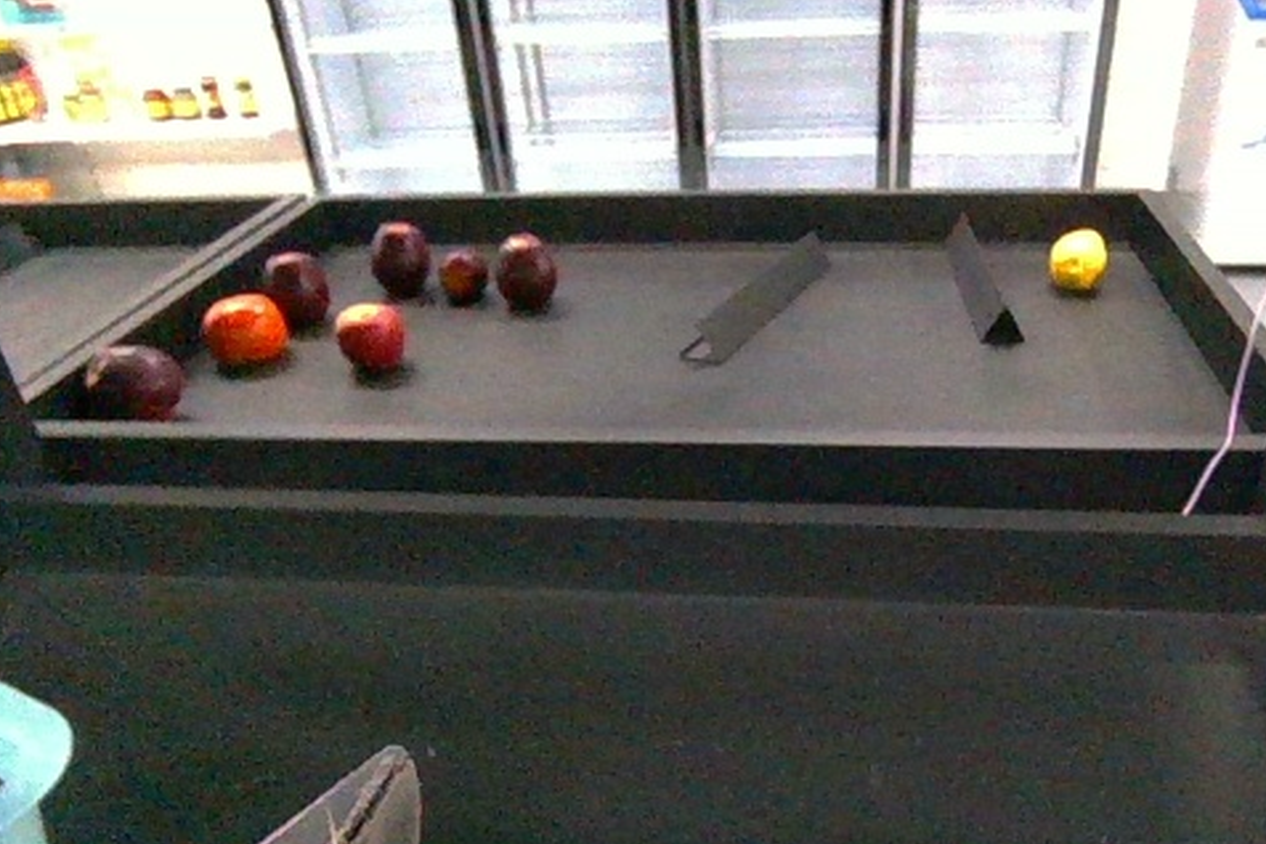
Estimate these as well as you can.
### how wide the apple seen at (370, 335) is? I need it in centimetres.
around 7 centimetres

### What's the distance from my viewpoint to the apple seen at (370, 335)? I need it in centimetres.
around 114 centimetres

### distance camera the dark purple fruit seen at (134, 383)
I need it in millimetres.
around 1025 millimetres

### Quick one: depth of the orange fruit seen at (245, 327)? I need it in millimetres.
around 1164 millimetres

